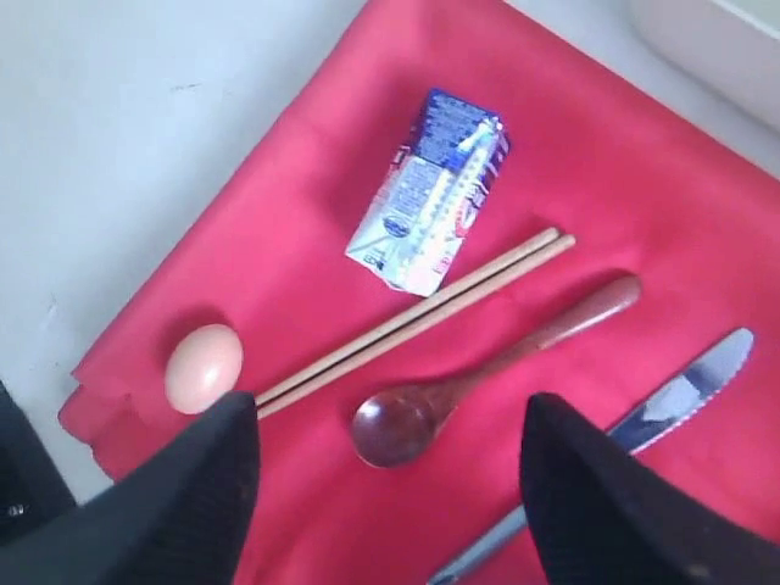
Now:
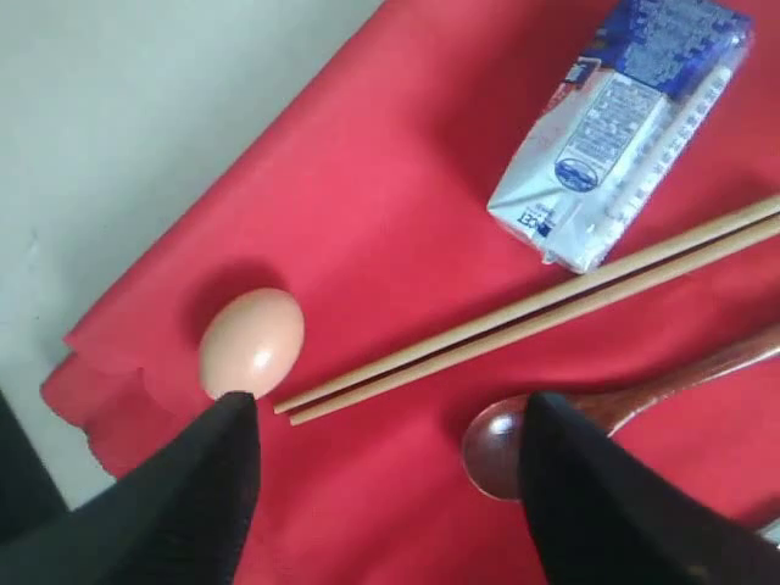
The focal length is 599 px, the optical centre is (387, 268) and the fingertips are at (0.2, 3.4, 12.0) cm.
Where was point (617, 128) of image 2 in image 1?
[418, 193]
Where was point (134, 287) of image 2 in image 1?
[122, 329]
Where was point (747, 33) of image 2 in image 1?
[496, 125]
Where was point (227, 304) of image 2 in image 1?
[185, 339]
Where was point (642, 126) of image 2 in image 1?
[433, 191]
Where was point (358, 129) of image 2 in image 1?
[271, 201]
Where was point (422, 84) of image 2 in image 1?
[311, 168]
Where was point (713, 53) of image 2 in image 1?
[473, 140]
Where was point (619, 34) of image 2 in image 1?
[418, 130]
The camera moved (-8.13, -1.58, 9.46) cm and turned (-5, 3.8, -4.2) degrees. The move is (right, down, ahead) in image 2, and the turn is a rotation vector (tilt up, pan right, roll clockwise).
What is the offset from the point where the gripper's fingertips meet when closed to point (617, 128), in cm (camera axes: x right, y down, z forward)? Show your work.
Same point in image 1: (418, 193)
Lens distortion: small
Corrected for the turn = (418, 193) rotated by (5, -3.8, 4.2) degrees = (386, 140)
Shift in x = 386 - 617 = -231 px
Pixels from centre = 386 - 387 = -1 px
Depth = (focal length * move right - pixels from centre * move ahead) / shift = (599 * (-8.13) - (-1) * 9.46) / (-231) = (-4869.87 - (-9.46)) / (-231) = -4860.41 / (-231) = 21.0 cm
Right of the camera = (x - centre x) * depth / focal length = (617 - 387) * 21.0 / 599 = 8.1 cm
Down from the camera = (y - centre y) * depth / focal length = (128 - 268) * 21.0 / 599 = -4.9 cm
Offset = (right, down, depth) - fingertips = (8.1, -4.9, 21.0) - (0.2, 3.4, 12.0) = (7.9, -8.3, 9.0) cm
Between the fingers? no
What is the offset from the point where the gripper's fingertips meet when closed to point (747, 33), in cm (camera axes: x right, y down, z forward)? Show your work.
Same point in image 1: (496, 125)
Lens distortion: small
Corrected for the turn = (496, 125) rotated by (5, -3.8, 4.2) degrees = (470, 77)
Shift in x = 470 - 747 = -277 px
Pixels from centre = 470 - 387 = 83 px
Depth = (focal length * move right - pixels from centre * move ahead) / shift = (599 * (-8.13) - 83 * 9.46) / (-277) = (-4869.87 - 785.18) / (-277) = -5655.05 / (-277) = 20.4 cm
Right of the camera ~ 12.1 cm
Down from the camera ~ -7.9 cm
Offset = (right, down, depth) - fingertips = (12.1, -7.9, 20.4) - (0.2, 3.4, 12.0) = (11.9, -11.3, 8.4) cm
Between the fingers? no
